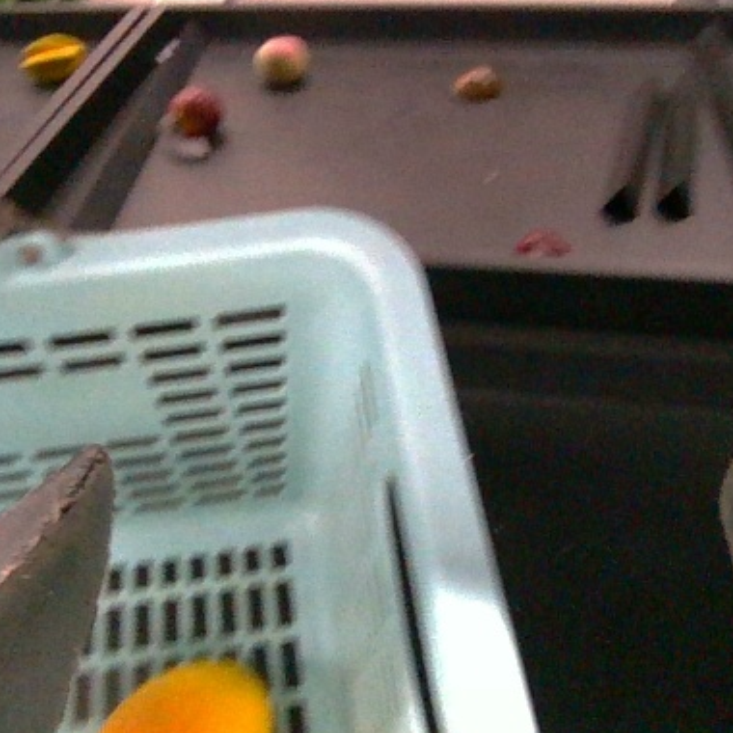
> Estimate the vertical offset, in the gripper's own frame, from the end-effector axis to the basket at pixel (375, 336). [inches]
2.6 inches down
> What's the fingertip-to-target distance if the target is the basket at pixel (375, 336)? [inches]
6.0 inches
